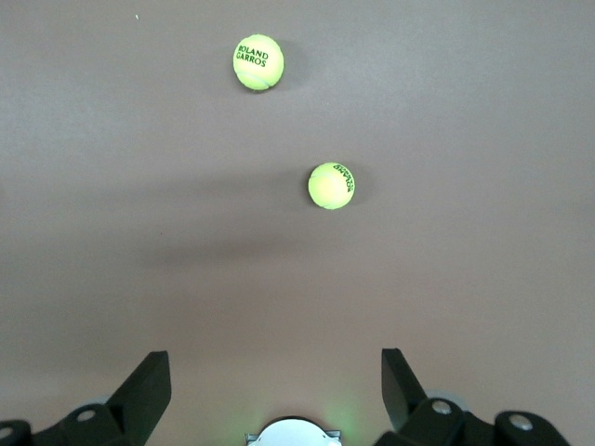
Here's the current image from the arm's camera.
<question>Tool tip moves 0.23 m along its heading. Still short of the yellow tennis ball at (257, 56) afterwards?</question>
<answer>yes</answer>
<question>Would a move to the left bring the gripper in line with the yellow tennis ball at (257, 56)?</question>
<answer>yes</answer>
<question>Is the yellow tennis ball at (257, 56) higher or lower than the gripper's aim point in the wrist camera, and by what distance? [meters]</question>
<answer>0.238 m up</answer>
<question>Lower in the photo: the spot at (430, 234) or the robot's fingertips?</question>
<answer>the robot's fingertips</answer>
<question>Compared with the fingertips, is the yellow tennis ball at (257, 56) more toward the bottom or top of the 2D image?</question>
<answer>top</answer>
